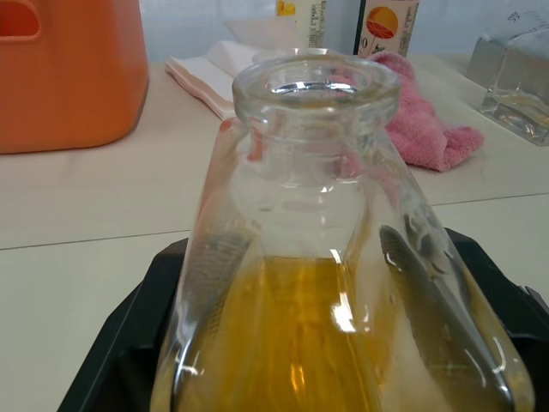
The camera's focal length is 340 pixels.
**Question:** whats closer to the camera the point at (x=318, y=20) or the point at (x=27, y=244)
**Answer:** The point at (x=27, y=244).

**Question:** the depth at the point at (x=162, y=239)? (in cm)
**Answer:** 22.1cm.

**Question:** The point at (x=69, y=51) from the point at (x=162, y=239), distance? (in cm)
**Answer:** 16.5cm.

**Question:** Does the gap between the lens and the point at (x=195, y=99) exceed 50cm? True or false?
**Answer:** False.

